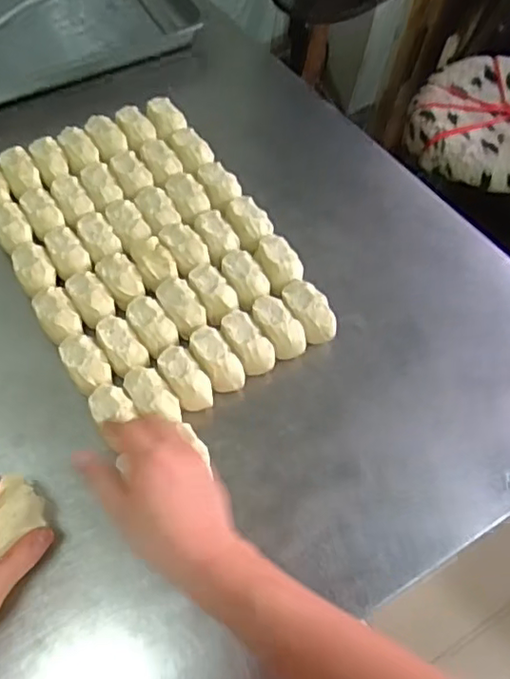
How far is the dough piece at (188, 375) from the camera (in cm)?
60.4
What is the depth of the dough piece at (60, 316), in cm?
63.9
